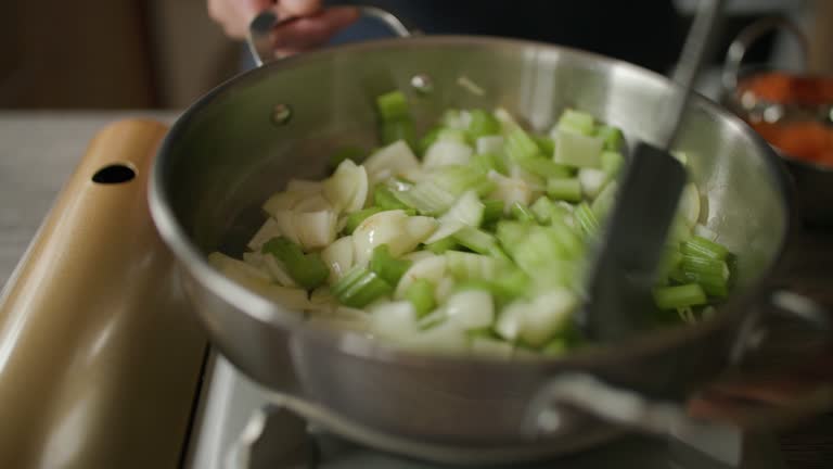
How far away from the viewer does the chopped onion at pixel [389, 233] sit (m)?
It's roughly 0.50 m from the lens.

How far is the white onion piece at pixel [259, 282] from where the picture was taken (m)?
I'd estimate 0.49 m.

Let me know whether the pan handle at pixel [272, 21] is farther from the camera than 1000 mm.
nope

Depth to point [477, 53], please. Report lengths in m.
I'd say 0.58 m.

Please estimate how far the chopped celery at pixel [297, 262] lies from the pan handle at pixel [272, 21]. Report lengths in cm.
About 15 cm apart.

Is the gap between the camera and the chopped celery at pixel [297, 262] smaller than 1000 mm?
yep

